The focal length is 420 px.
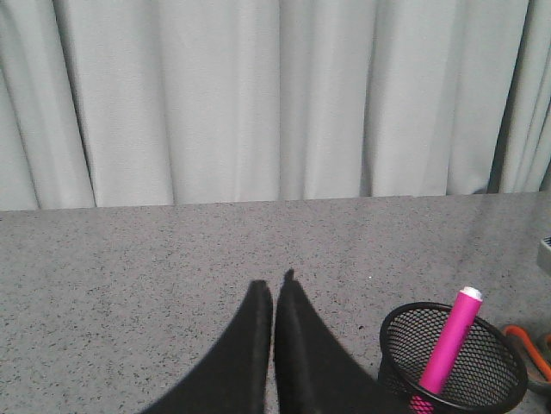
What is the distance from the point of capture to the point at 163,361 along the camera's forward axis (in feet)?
1.214

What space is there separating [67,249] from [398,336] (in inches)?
15.28

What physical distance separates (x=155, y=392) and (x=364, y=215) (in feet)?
1.267

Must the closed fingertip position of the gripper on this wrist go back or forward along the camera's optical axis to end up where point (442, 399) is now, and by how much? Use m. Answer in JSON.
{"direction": "forward", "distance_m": 0.128}

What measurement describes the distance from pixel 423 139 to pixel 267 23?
29.9cm

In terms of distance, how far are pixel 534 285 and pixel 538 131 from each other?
1.095 feet

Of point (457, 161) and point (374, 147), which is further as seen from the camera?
point (457, 161)

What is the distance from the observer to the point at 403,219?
2.057 ft

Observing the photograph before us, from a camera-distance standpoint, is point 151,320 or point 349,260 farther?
point 349,260

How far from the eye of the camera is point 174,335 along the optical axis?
398mm

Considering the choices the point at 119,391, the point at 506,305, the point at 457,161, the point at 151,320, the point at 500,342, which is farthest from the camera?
the point at 457,161

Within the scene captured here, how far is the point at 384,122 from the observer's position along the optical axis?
64.5cm

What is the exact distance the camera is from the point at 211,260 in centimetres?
50.5

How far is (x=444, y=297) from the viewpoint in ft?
1.549

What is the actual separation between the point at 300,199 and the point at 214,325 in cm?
29.3

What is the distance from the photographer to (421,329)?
1.054ft

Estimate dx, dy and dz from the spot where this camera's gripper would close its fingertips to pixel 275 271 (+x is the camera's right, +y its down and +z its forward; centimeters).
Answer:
(0.0, 6.2, 37.8)

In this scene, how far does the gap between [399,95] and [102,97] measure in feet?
1.336

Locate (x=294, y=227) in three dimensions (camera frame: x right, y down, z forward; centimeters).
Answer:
(2.6, 5.2, 58.5)

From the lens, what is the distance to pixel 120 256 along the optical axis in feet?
1.632

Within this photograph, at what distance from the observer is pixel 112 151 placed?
561 mm

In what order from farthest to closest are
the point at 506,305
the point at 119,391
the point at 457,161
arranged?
the point at 457,161 → the point at 506,305 → the point at 119,391

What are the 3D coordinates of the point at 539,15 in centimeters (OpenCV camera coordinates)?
(39.3, -26.0, 63.8)

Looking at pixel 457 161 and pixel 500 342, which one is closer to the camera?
pixel 500 342

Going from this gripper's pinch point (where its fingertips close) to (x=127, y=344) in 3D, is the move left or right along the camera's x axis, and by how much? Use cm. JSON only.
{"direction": "left", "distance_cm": 13.3}

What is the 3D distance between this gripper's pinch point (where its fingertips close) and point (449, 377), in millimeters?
261

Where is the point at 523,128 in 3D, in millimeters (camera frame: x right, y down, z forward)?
(407, -100, 707)
